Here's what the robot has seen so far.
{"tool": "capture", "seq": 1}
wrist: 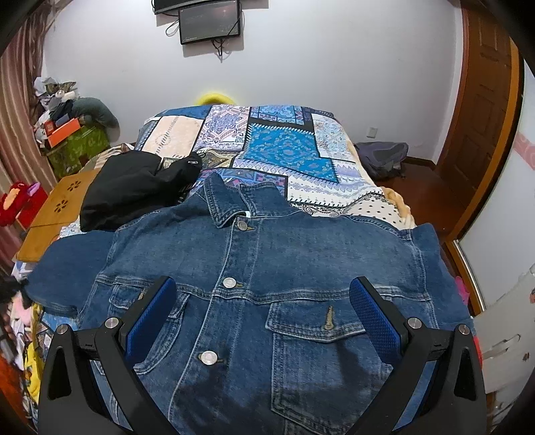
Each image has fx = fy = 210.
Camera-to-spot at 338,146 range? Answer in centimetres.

62.4 cm

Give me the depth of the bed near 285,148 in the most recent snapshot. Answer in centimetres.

59.6 cm

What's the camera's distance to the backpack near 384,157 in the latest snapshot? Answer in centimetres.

126.0 cm

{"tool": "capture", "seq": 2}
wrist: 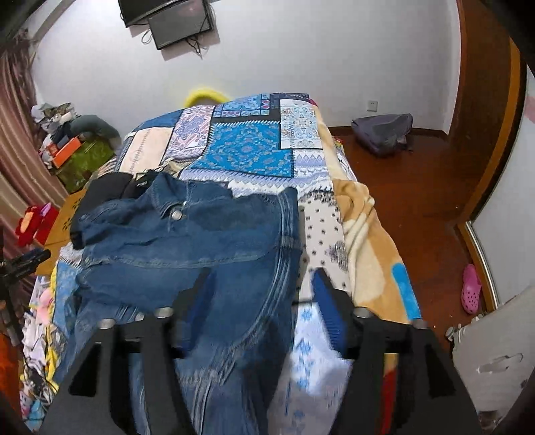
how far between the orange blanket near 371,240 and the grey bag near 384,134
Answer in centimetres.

119.8 cm

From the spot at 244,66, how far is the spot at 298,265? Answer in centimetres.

139.2 cm

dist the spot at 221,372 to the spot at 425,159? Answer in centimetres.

175.7 cm

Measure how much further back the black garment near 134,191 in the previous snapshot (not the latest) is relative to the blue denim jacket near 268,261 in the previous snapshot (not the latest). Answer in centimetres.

5.1 cm

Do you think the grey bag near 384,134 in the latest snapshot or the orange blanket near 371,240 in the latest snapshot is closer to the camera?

The orange blanket

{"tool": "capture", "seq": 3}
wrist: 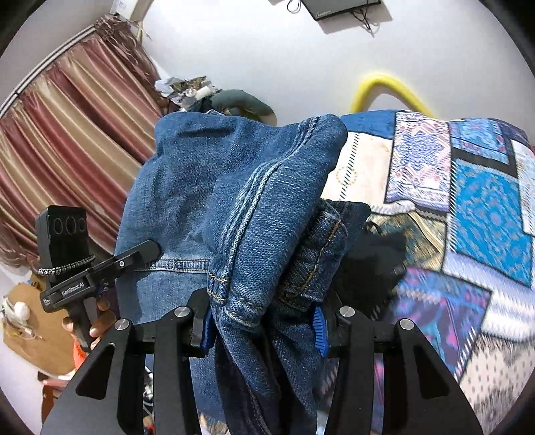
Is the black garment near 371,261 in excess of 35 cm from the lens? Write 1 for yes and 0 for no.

0

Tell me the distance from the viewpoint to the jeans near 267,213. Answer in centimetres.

8.1 cm

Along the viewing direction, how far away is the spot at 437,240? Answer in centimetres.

24.5 cm

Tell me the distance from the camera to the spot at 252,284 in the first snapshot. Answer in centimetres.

24.6 cm

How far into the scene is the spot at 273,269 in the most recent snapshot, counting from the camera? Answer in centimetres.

7.6 cm

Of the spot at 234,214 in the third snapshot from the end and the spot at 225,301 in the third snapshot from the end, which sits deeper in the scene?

The spot at 234,214 in the third snapshot from the end

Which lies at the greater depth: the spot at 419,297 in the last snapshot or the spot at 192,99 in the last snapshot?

The spot at 192,99 in the last snapshot

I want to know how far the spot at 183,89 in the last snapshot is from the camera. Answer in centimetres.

145.6 cm

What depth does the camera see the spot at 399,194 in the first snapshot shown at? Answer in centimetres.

127.6 cm

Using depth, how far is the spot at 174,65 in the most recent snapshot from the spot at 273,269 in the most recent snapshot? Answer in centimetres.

211.2 cm

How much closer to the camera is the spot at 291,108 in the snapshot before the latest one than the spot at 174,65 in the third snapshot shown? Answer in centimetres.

75.1 cm

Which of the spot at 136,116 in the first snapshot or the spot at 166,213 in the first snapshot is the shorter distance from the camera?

The spot at 166,213 in the first snapshot

